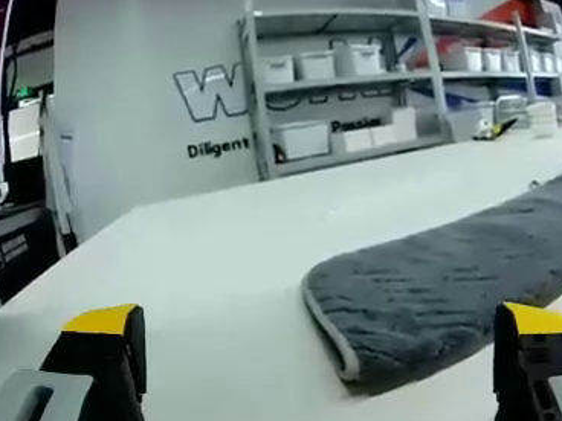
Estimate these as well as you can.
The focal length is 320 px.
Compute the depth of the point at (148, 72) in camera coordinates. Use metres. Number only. 2.39
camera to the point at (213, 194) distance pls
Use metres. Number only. 1.00
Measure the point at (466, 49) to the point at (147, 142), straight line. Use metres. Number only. 3.02
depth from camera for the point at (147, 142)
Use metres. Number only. 2.50
